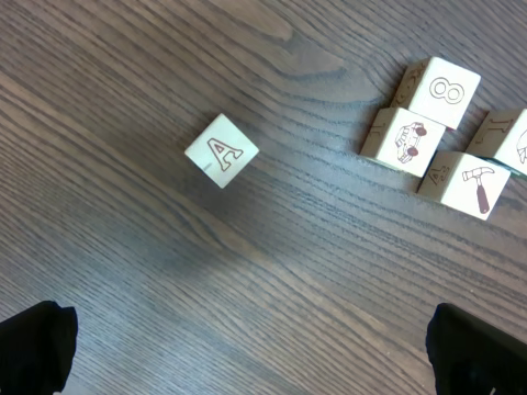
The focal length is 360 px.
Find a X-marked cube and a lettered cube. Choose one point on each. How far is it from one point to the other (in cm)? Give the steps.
X-marked cube: at (221, 151), depth ≈ 19.4 cm
Lettered cube: at (518, 138), depth ≈ 19.3 cm
Gap in the image plane ≈ 16.3 cm
Depth gap = 19.4 − 19.3 = 0.1 cm
Distance = √(gap in the image plane² + depth gap²) = √(16.3² + 0.1²) = 16.3 cm
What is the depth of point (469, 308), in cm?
24.4
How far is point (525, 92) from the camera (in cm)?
21.8
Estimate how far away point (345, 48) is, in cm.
21.2
